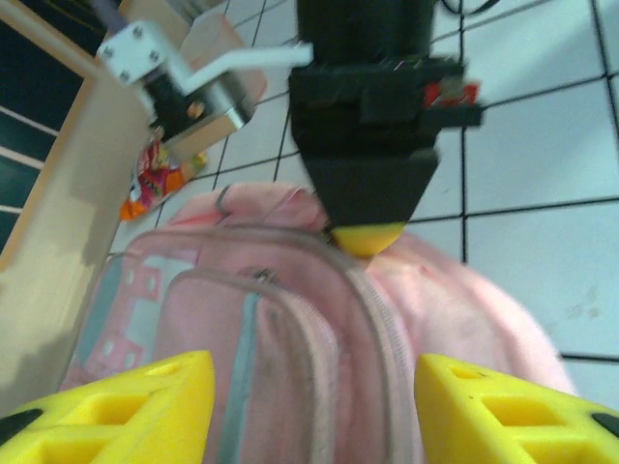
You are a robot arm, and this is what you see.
[request] What's the distance from my viewpoint to the spot at (207,111), in cm? A rough figure will do. Reply in plain English.
[reply] Estimated at 16 centimeters.
[request] What's the distance from my viewpoint to the spot at (370,218), in cm? A rough figure will do. Reply in plain English.
[reply] Estimated at 17 centimeters.
[request] What's the distance from my viewpoint to the spot at (98,34), in cm? A rough figure will do. Reply in plain English.
[reply] Estimated at 63 centimeters.
[request] What's the distance from my viewpoint to the spot at (592,151), in cm? A rough figure will do. Reply in plain English.
[reply] Estimated at 26 centimeters.
[request] What's the distance from my viewpoint to the spot at (82,433), in cm? A rough figure will do. Reply in plain English.
[reply] Estimated at 6 centimeters.
[request] What's the distance from my viewpoint to the spot at (115,159), in cm? A rough figure will do. Reply in plain English.
[reply] Estimated at 63 centimeters.
